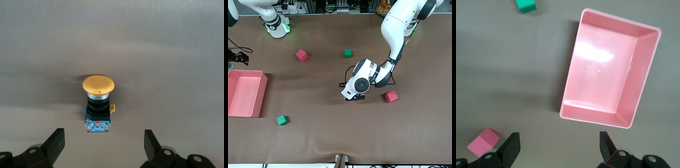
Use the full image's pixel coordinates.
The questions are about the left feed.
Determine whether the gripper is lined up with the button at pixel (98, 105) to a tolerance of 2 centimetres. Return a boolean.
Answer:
False
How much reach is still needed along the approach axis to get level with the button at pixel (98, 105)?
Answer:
About 1.5 centimetres
